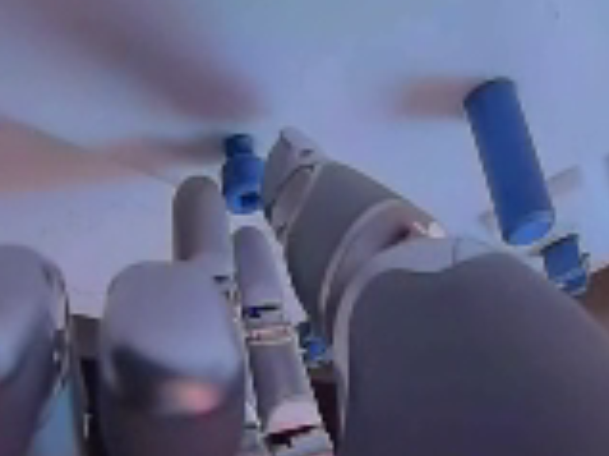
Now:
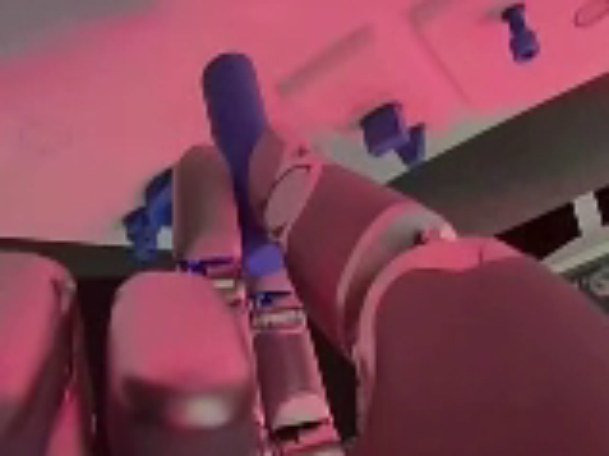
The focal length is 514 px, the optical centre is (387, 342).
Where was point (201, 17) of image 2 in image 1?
[449, 148]
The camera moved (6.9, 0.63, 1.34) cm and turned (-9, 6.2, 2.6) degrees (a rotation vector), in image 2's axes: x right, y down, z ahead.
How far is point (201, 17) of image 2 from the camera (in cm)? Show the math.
In image 1: (449, 148)
Lens distortion: too large to triangulate
Depth ≈ 16.8 cm
